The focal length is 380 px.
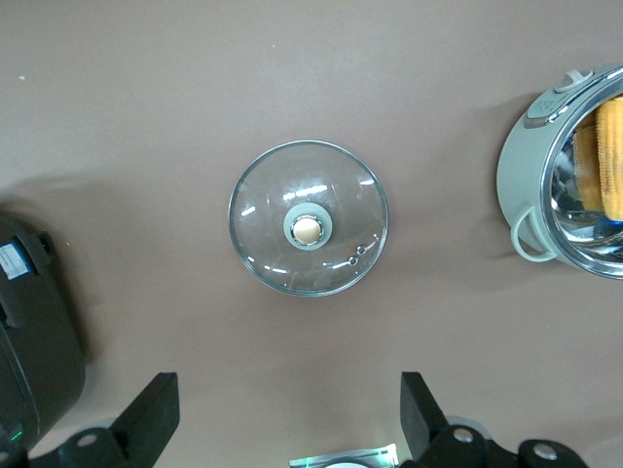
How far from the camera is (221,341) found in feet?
2.01

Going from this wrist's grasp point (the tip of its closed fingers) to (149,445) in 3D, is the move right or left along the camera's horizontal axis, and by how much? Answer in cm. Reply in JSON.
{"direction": "left", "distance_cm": 4.5}

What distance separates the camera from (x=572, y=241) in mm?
447

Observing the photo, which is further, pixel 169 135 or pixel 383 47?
pixel 169 135

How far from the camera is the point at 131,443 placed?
4.50 inches

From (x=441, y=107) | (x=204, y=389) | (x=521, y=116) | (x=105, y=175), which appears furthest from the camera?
(x=204, y=389)

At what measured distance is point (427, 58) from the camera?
1.660ft

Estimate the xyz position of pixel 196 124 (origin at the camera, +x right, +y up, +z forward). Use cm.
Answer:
(-16.8, 16.2, 53.4)

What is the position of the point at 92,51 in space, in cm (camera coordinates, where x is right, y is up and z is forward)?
(-30.5, 25.7, 51.4)

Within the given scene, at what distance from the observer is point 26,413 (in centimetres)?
49.2

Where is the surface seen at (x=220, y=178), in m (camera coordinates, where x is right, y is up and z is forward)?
(-0.138, 0.087, 0.552)

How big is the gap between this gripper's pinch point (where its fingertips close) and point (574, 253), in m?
0.41

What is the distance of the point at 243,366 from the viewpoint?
2.035 ft

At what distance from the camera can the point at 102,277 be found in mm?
591

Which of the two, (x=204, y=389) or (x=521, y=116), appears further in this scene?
(x=204, y=389)

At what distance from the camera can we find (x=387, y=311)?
590 mm

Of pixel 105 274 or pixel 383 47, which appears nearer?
pixel 383 47

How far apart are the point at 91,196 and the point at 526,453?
61.9cm

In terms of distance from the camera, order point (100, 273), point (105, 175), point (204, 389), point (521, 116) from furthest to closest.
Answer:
point (204, 389) → point (100, 273) → point (105, 175) → point (521, 116)

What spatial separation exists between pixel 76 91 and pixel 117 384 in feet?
1.54

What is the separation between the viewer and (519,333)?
23.23 inches

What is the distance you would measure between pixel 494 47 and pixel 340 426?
0.62 m

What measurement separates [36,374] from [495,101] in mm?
727

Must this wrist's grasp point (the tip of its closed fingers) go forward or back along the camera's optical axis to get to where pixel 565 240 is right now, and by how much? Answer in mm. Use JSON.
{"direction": "forward", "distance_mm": 259}

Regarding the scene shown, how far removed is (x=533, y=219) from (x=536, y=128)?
0.11 m

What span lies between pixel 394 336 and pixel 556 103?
0.38m

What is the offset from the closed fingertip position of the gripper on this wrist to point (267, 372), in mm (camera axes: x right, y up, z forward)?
(-68, -160, 457)
